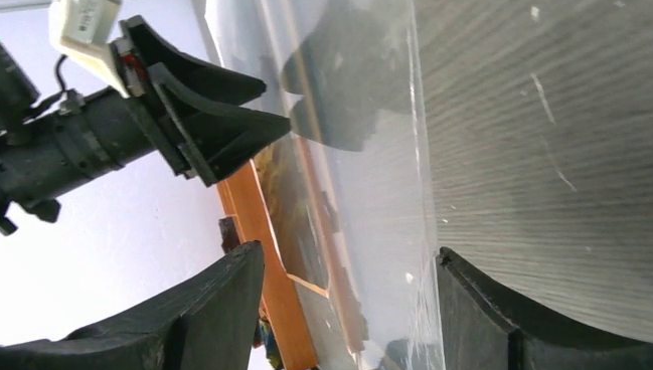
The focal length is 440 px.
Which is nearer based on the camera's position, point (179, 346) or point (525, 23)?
point (179, 346)

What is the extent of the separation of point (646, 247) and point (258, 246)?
0.114 meters

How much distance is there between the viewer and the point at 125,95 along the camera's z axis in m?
0.300

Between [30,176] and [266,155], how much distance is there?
0.271 meters

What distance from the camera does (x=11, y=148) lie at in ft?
1.036

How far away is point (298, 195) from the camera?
0.451 m

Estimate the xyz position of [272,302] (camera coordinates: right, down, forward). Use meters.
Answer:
(-0.080, 0.174, 0.644)

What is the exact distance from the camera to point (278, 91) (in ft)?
1.355

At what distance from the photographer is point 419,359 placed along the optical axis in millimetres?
278

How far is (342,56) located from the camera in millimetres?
261

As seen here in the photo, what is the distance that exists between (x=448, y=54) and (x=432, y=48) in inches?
0.41

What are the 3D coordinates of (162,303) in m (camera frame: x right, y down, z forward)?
(-0.035, 0.025, 0.095)

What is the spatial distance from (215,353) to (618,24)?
0.124 meters

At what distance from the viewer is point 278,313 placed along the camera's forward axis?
0.645 m

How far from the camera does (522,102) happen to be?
0.138m

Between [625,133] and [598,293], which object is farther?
[598,293]

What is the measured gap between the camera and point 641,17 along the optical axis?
9.7cm

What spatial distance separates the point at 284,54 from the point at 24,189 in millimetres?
216

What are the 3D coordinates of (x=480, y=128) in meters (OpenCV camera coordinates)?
(0.058, -0.021, 0.161)

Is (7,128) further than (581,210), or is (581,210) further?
(7,128)

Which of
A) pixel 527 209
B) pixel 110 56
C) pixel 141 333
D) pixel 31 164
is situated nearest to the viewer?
pixel 141 333

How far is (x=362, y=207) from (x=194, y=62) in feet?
0.645

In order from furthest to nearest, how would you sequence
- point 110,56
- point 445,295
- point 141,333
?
point 110,56, point 445,295, point 141,333
